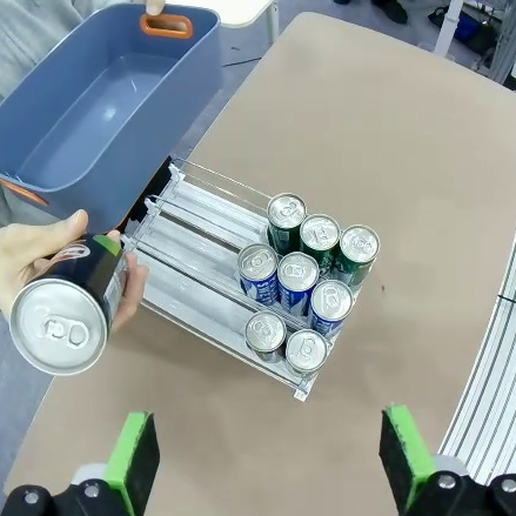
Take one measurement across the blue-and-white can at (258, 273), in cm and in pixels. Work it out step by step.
Physical size ≈ 4.4 cm
Edges: (240, 275), (275, 273)
Size in the image = √((275 - 240)² + (275 - 273)²) = 35 px
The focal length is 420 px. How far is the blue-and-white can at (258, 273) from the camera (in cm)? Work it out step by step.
Distance from the camera = focal length × physical size / size in the image = 420 × 4.4 / 35 = 52.8 cm
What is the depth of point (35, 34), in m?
0.444
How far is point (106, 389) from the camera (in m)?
0.627
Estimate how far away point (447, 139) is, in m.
0.736
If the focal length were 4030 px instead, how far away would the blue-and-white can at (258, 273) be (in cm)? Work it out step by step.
Distance from the camera = focal length × physical size / size in the image = 4030 × 4.4 / 35 = 506.6 cm
